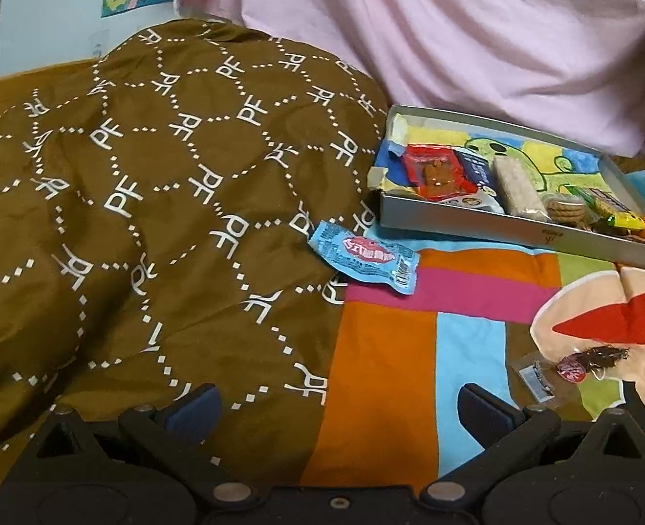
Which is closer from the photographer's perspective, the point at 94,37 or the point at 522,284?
the point at 522,284

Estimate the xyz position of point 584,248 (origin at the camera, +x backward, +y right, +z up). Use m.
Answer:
(-0.300, 0.262, 0.021)

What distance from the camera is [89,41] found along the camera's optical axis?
0.59 metres

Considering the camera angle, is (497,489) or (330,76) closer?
(497,489)

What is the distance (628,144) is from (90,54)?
1.10m

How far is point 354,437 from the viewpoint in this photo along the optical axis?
179 mm

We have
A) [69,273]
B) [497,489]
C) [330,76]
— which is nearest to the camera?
[497,489]

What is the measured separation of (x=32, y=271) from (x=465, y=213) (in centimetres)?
32.8

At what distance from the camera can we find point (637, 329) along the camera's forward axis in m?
0.25

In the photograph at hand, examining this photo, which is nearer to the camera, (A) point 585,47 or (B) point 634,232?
(B) point 634,232

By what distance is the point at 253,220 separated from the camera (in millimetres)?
277

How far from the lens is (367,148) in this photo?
374 mm

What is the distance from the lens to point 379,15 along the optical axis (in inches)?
18.26

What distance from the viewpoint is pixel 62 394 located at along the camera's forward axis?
0.15m

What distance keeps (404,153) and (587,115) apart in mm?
366

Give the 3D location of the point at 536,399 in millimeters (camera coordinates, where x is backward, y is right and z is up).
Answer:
(-218, 155, -96)

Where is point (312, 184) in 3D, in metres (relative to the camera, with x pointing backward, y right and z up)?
(-0.326, -0.009, 0.071)

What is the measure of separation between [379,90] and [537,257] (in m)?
0.30

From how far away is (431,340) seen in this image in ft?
0.84

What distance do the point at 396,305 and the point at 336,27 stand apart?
439 millimetres

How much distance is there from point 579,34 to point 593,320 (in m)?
0.51

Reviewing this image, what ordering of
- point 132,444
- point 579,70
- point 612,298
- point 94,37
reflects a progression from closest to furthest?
point 132,444 < point 612,298 < point 579,70 < point 94,37

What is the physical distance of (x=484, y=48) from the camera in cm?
46.7
